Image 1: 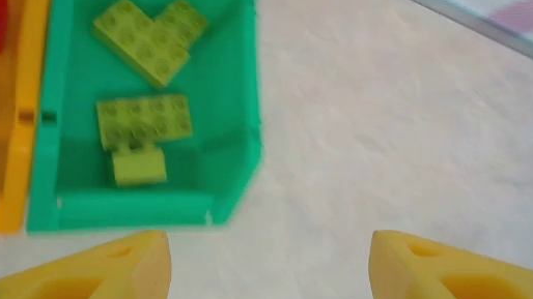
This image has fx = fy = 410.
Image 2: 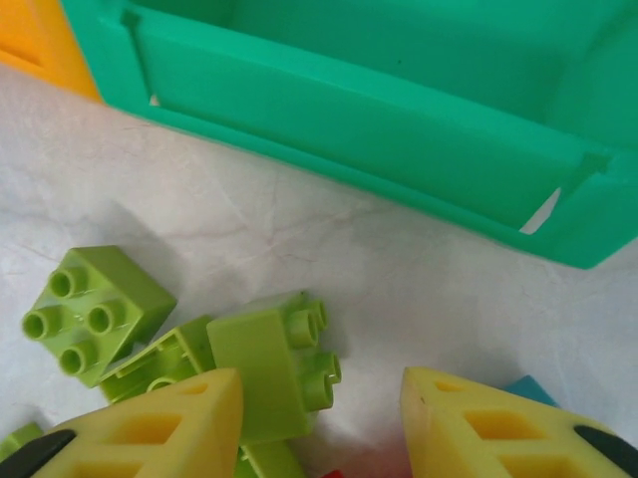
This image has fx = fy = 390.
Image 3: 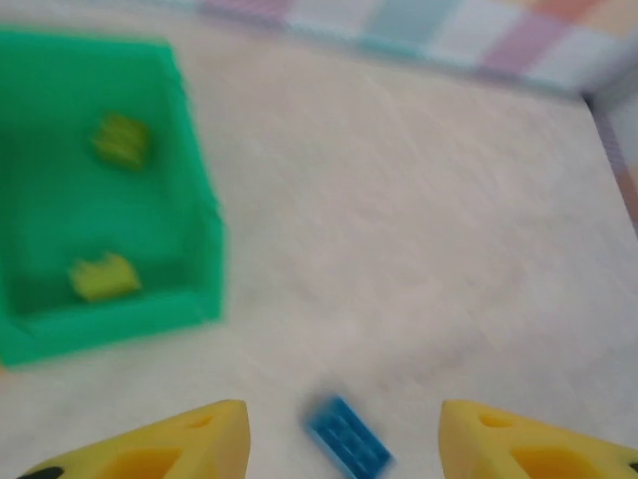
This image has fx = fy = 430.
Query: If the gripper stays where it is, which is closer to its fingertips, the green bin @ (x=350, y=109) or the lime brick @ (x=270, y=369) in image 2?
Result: The lime brick.
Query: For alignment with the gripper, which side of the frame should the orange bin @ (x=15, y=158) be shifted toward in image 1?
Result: Right.
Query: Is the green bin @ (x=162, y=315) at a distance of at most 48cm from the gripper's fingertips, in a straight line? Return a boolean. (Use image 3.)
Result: True
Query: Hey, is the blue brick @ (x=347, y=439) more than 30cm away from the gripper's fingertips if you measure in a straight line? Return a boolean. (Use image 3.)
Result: False
